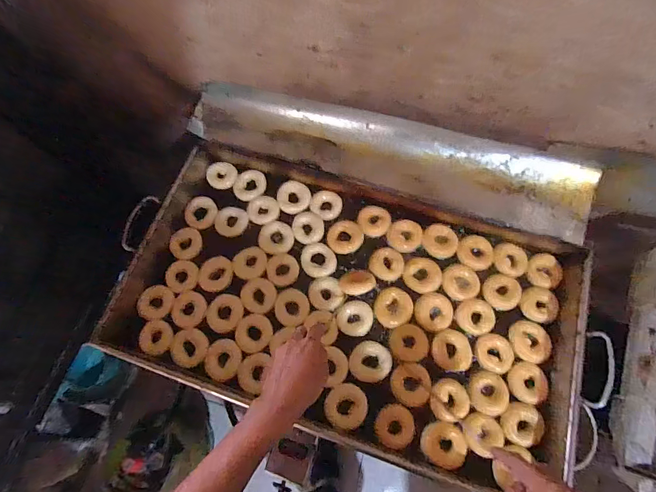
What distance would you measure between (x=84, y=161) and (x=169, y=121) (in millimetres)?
262

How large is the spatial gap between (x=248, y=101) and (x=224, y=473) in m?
0.689

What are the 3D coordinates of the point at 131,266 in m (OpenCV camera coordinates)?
(-0.398, 0.040, 0.738)

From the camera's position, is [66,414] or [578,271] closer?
[578,271]

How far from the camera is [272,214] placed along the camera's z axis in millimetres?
834

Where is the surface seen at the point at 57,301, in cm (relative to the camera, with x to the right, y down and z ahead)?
(-66.0, 13.5, 89.0)

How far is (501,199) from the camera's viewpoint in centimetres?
75.8

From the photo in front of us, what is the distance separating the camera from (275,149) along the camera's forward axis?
2.714 feet

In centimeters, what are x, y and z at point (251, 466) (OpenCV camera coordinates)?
(-9.4, 26.9, 45.9)

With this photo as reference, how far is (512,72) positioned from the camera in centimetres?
57.1

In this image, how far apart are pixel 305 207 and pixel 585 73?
0.550 meters

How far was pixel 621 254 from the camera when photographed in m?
0.846

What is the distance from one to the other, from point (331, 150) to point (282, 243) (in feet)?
0.759

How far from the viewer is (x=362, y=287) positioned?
0.771 m

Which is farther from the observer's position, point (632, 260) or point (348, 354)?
point (632, 260)

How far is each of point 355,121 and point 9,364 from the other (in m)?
0.909

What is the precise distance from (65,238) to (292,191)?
1.882ft

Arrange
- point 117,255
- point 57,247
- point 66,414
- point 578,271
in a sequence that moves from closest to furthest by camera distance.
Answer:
1. point 578,271
2. point 57,247
3. point 117,255
4. point 66,414

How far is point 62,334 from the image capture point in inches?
35.75

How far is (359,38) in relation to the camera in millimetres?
575

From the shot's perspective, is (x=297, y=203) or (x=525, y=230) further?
(x=297, y=203)

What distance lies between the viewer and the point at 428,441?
2.218 ft

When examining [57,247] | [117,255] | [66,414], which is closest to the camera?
[57,247]
